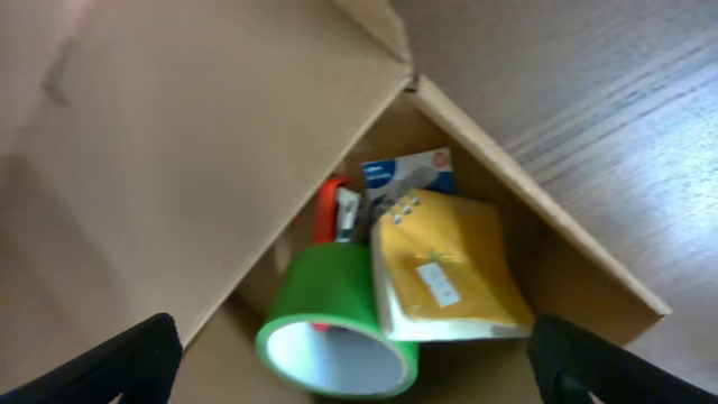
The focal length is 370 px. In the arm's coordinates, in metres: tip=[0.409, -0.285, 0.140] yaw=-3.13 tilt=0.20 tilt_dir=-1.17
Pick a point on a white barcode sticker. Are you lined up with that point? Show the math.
White barcode sticker: pixel (430, 271)
Going straight down, the gripper lands at: (374, 206)
Gap right in the image: about 0.029 m
Gap up in the image: about -0.020 m
Image right, in the arm's axes = (cos(yaw), sin(yaw)) = (cos(-3.13), sin(-3.13)) = (-1.000, -0.012)
Image up, in the arm's axes = (-sin(yaw), cos(yaw)) = (0.012, -1.000)
Move = gap right * image right + gap up * image up = 0.029 * (-1.000, -0.012) + (-0.020) * (0.012, -1.000) = (-0.029, 0.020) m
Goal = tip + move = (0.409, -0.285) + (-0.029, 0.020) = (0.380, -0.265) m
Length of the move = sqrt((-0.029)^2 + 0.020^2) = 0.035 m
Lined up (within 0.02 m)? 0.035 >= 0.02, so no
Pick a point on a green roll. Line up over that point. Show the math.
Green roll: pixel (340, 359)
Going straight down, the gripper lands at: (374, 206)
Gap right in the image: about -0.018 m
Gap up in the image: about -0.096 m
Image right, in the arm's axes = (cos(yaw), sin(yaw)) = (cos(-3.13), sin(-3.13)) = (-1.000, -0.012)
Image up, in the arm's axes = (-sin(yaw), cos(yaw)) = (0.012, -1.000)
Move = gap right * image right + gap up * image up = -0.018 * (-1.000, -0.012) + (-0.096) * (0.012, -1.000) = (0.017, 0.096) m
Goal = tip + move = (0.409, -0.285) + (0.017, 0.096) = (0.426, -0.189) m
Length of the move = sqrt(0.017^2 + 0.096^2) = 0.097 m
Lined up already (within 0.02 m)? 0.097 >= 0.02, so no
